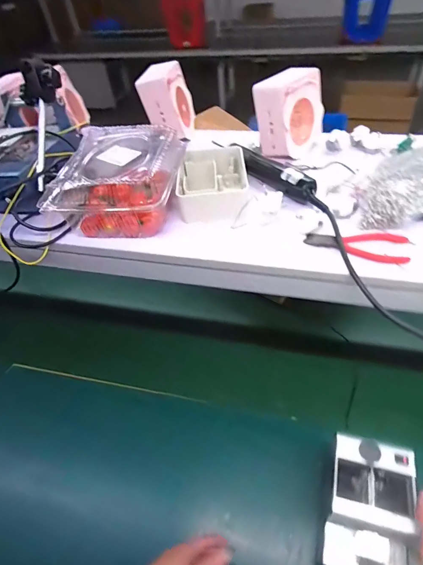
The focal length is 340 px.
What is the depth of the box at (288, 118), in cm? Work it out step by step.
Edge pixels: (292, 67), (293, 159)
Real size across the view ≈ 16.2 cm
Size in the image = √((293 − 292)² + (159 − 67)²) = 92 px
Distance from the camera = focal length × real size ÷ size in the image = 340 × 16.2 ÷ 92 = 59.9 cm
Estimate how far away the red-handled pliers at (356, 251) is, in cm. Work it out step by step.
Edge pixels: (306, 234), (410, 243)
Real size across the view ≈ 13.9 cm
Size in the image = √((410 − 306)² + (243 − 234)²) = 104 px
Distance from the camera = focal length × real size ÷ size in the image = 340 × 13.9 ÷ 104 = 45.4 cm
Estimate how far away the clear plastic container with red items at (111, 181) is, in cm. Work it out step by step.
Edge pixels: (46, 185), (174, 185)
Real size across the view ≈ 19.5 cm
Size in the image = 174 − 46 = 128 px
Distance from the camera = focal length × real size ÷ size in the image = 340 × 19.5 ÷ 128 = 51.8 cm
